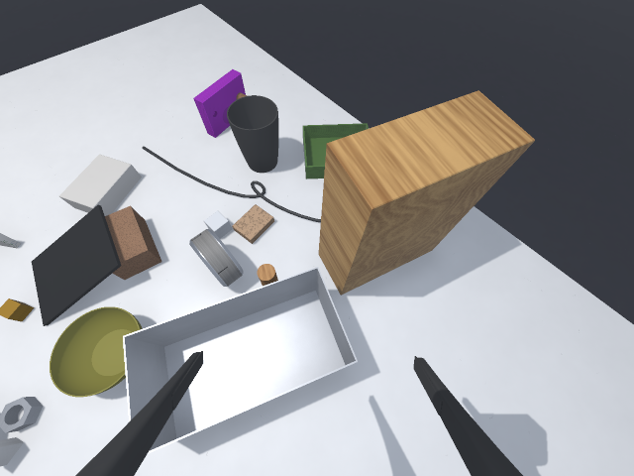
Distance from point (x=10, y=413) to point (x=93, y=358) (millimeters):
96
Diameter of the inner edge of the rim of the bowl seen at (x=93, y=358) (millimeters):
102
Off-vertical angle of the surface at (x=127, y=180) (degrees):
0
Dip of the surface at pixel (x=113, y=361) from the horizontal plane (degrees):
0
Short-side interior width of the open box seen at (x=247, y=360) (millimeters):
113
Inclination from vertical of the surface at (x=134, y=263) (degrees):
1
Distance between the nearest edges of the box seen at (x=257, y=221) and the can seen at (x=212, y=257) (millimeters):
36
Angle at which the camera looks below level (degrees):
63
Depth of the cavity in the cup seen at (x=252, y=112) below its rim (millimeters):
107
